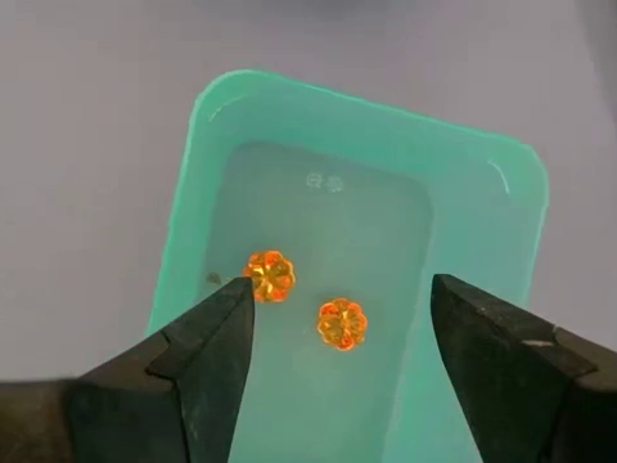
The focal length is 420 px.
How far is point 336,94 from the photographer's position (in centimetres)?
13.3

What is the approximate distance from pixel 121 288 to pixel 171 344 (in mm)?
131

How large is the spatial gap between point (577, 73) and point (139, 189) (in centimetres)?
23.2

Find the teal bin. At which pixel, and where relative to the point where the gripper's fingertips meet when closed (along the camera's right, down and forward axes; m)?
(277, 142), offset (-0.024, -0.061, 0.086)

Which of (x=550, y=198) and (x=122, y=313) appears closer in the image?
(x=122, y=313)

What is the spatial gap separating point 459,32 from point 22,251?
0.758ft

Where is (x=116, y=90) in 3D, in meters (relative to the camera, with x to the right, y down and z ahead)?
(-0.086, -0.063, 0.184)

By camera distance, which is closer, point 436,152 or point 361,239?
point 436,152

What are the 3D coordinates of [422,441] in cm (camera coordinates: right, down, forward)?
(5.5, 10.1, 20.0)

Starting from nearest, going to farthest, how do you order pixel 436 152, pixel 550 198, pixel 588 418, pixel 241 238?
pixel 588 418, pixel 436 152, pixel 241 238, pixel 550 198

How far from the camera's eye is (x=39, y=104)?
0.178m

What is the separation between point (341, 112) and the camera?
148 mm

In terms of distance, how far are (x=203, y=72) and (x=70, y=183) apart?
0.077 meters

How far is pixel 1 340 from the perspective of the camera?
17.7 centimetres

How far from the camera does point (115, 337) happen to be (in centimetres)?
18.5

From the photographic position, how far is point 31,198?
0.585ft

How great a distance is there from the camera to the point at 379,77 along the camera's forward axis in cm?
20.5

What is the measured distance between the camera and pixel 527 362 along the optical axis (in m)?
0.067
